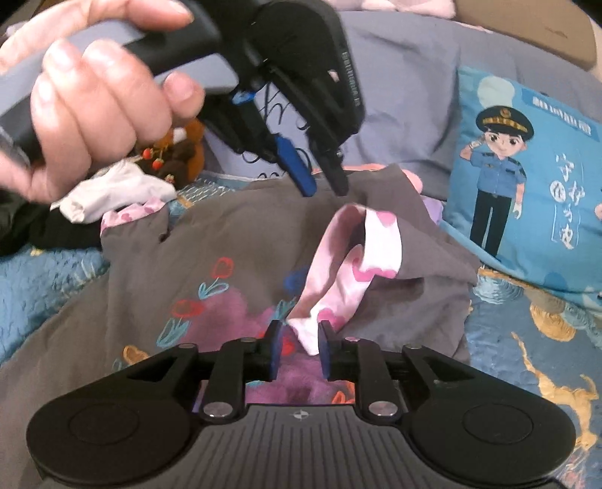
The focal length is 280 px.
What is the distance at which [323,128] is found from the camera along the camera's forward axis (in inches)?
5.92

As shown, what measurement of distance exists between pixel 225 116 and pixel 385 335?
0.604ft

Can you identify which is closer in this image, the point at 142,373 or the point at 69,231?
the point at 142,373

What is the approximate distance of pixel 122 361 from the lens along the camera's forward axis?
176 mm

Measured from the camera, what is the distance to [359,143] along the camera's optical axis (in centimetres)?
51.7

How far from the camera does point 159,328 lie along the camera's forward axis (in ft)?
0.70

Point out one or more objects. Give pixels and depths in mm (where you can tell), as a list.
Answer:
- white garment (113, 192): 410 mm
- pink-and-white heart cuff (361, 260)
- grey T-shirt (233, 263): 290 mm
- stuffed toy (177, 151): 555 mm

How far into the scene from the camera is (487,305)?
0.876 feet

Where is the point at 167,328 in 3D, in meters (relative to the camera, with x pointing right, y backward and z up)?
(-0.115, -0.216, -0.058)

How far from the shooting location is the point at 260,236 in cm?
30.0

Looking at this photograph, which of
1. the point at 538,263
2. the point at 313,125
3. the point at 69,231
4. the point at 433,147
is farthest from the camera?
the point at 433,147

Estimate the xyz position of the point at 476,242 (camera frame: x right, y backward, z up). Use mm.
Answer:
(253, -348, 29)

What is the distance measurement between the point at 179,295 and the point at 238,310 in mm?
65

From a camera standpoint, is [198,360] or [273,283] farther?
[273,283]

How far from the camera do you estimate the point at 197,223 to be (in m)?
0.35

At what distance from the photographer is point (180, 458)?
3.8 centimetres

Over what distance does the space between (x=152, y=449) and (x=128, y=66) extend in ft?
0.41

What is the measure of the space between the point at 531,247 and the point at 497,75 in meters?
0.35
